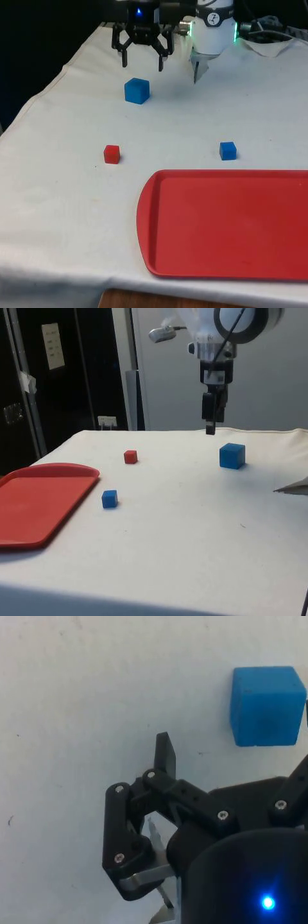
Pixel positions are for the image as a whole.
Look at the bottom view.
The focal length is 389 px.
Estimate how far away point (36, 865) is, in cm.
46.9
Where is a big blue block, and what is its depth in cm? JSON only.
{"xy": [267, 706], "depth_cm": 28.7}
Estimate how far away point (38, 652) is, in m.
0.32
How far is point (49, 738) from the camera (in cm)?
36.3
